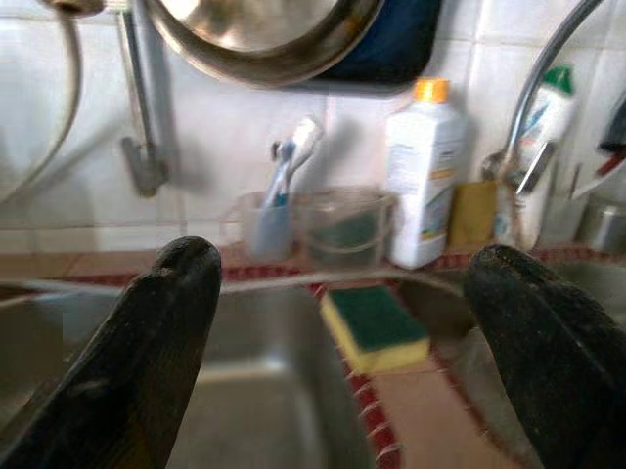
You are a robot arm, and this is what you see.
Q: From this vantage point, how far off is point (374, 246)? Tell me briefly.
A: 18.4 inches.
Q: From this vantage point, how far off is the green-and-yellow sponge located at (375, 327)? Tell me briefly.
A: 14.1 inches.
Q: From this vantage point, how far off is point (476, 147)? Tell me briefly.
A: 22.1 inches.
